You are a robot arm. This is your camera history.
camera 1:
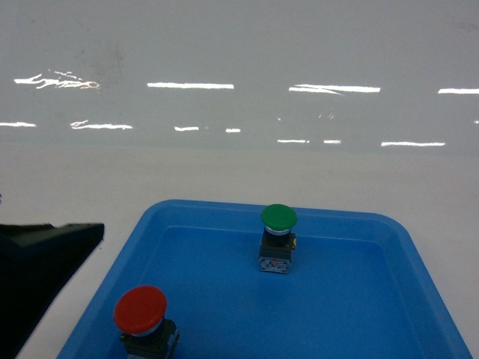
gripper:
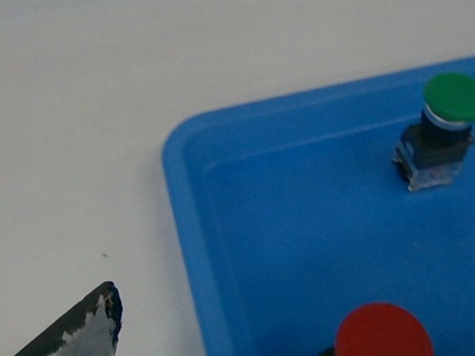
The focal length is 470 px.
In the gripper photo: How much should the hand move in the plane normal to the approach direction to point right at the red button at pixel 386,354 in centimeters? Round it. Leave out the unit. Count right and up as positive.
(3, -7)
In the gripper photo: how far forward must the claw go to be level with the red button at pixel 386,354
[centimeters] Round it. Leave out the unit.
5
